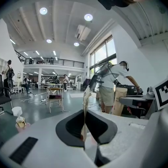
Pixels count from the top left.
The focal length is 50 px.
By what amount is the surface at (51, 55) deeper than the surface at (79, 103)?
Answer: 2.85 m
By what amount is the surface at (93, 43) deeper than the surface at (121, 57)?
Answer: 1.86 m
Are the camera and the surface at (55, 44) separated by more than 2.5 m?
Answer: yes
